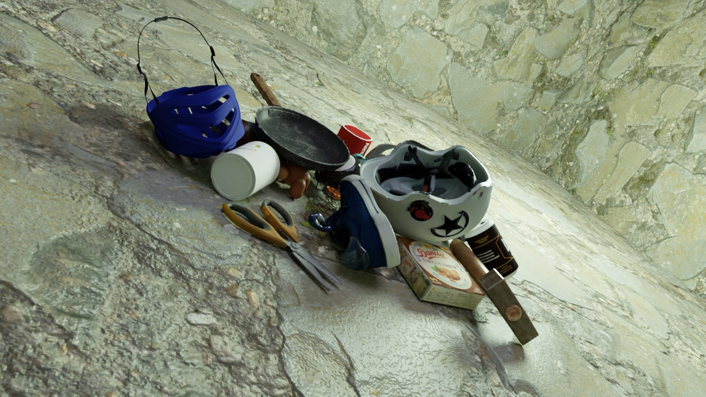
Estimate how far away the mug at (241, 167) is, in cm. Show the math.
Edges: (213, 186), (277, 154)
Real span parallel to the image plane ≈ 12.1 cm
Apparent span = √((277 - 213)² + (186 - 154)²) = 72 px
Focal length ≈ 510 px
Depth = focal length · real span / apparent span = 510 · 12.1 / 72 = 85.7 cm
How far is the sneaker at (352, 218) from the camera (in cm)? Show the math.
Edges: (339, 186), (400, 260)
Real span parallel to the image plane ≈ 17.3 cm
Apparent span = √((400 - 339)² + (260 - 186)²) = 96 px
Depth = focal length · real span / apparent span = 510 · 17.3 / 96 = 91.9 cm
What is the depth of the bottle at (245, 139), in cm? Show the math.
Edges: (211, 127), (265, 141)
Real span parallel to the image plane ≈ 11.1 cm
Apparent span = √((265 - 211)² + (141 - 127)²) = 56 px
Depth = focal length · real span / apparent span = 510 · 11.1 / 56 = 101.1 cm
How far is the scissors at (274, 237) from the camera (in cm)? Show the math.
Edges: (224, 202), (340, 286)
Real span parallel to the image plane ≈ 22.1 cm
Apparent span = √((340 - 224)² + (286 - 202)²) = 143 px
Depth = focal length · real span / apparent span = 510 · 22.1 / 143 = 78.8 cm
